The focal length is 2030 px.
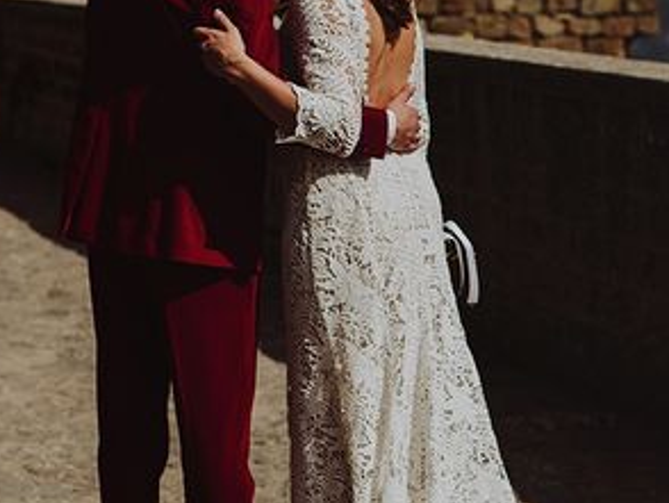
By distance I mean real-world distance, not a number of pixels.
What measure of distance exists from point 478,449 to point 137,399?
76 centimetres

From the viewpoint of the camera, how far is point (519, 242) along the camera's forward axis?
24.9 feet

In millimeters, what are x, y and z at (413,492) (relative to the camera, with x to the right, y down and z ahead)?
(165, 507, 4269)

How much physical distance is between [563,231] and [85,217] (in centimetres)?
322

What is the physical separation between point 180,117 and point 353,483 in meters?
0.84

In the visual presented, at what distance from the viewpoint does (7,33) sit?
49.6ft

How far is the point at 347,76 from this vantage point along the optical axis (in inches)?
164

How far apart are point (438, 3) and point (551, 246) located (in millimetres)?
9374

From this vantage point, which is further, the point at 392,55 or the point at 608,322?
the point at 608,322

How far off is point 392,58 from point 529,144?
3194 mm

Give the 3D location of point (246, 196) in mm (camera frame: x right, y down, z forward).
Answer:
(-186, -117, 4360)

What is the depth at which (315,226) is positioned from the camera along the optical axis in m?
4.27

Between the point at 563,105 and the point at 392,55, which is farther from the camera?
the point at 563,105

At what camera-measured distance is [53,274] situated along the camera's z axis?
9.98 m

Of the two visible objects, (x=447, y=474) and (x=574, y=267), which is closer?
(x=447, y=474)

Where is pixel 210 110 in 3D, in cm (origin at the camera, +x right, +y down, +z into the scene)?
(-26, -30, 428)

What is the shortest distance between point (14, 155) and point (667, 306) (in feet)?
28.8

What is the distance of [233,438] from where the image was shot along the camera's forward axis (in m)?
4.40

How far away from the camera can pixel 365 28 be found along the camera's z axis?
13.8 ft

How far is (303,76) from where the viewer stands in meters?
4.21

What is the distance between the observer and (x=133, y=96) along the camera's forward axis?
169 inches
